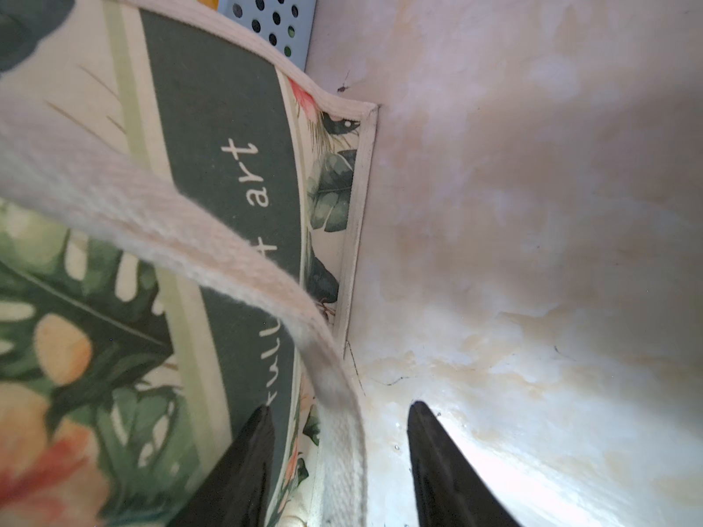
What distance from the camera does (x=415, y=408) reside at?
3.60 inches

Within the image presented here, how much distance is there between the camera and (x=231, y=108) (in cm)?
10.9

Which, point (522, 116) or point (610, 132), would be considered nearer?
point (610, 132)

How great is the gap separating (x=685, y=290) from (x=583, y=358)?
4.1cm

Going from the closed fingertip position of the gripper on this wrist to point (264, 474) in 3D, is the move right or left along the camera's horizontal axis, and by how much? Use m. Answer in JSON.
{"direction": "left", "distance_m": 0.020}

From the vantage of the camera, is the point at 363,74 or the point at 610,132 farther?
the point at 363,74

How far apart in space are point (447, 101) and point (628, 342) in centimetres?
13.8

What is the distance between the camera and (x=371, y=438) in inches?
7.71

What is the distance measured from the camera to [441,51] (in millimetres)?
174

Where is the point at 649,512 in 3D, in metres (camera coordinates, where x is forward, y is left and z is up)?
(0.119, -0.110, -0.086)

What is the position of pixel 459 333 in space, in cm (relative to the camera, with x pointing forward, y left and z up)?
(16.3, -5.7, -3.5)

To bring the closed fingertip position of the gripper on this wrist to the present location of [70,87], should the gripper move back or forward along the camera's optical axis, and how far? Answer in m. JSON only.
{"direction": "back", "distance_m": 0.026}

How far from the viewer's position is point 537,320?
142 millimetres

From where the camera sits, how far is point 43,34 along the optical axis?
67 millimetres

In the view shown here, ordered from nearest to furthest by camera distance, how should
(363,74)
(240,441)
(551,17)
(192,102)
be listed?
1. (240,441)
2. (192,102)
3. (551,17)
4. (363,74)

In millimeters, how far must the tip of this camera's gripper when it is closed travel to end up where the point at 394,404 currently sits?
100

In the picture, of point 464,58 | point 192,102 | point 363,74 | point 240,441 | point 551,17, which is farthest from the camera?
point 363,74

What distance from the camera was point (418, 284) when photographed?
0.178m

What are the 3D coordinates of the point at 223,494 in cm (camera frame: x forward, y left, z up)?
(6.3, 2.7, -4.5)

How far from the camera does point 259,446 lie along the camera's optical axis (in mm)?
81

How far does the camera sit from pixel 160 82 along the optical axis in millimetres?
88

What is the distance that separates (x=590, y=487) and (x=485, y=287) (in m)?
0.084

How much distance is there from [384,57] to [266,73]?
0.355 feet

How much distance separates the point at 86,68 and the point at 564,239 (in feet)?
0.593

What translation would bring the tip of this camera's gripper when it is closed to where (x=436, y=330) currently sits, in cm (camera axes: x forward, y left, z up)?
(7.4, -5.3, 1.2)

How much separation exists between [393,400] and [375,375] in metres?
0.018

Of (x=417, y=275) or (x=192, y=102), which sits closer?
(x=192, y=102)
